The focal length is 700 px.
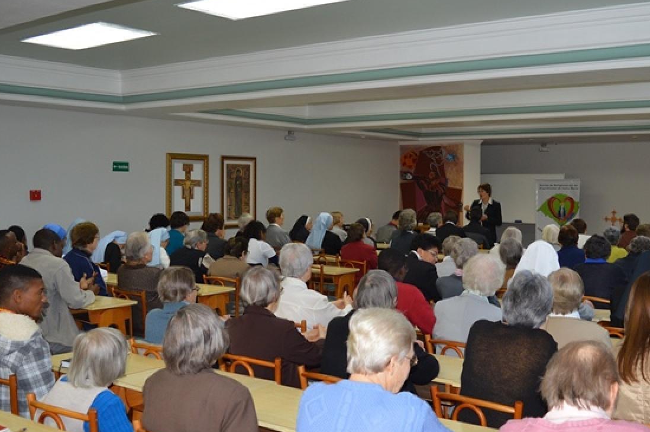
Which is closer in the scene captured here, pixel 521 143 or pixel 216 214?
pixel 216 214

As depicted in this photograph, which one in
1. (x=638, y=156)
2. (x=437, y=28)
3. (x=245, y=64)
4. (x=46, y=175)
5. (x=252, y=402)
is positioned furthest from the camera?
(x=638, y=156)

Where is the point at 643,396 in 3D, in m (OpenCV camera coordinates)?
(1.13, 0.64, 2.39)

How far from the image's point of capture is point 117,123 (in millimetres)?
9659

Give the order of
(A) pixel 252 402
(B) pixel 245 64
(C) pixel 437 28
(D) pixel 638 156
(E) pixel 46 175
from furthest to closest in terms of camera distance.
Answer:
(D) pixel 638 156, (E) pixel 46 175, (B) pixel 245 64, (C) pixel 437 28, (A) pixel 252 402

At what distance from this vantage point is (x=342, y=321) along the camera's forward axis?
3.05 meters

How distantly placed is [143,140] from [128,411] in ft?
22.7

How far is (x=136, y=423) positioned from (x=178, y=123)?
8626 mm

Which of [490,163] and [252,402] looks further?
[490,163]

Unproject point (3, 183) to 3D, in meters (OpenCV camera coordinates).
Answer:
(-3.77, -0.38, 8.53)

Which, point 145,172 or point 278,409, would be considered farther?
point 145,172

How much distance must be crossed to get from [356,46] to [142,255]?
2.61 meters

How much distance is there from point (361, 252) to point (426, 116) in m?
3.41

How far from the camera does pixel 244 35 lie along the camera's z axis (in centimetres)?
617

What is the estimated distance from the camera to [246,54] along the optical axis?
7.08 meters

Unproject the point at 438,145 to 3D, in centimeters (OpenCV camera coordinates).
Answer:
(245, -151, 1482)

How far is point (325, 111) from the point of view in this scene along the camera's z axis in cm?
1113

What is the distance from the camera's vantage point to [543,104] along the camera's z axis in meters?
8.67

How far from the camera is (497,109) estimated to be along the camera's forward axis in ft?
30.4

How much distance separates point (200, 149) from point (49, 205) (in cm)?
257

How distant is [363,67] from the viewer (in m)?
6.26

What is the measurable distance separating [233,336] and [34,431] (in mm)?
1113

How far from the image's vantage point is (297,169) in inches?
496
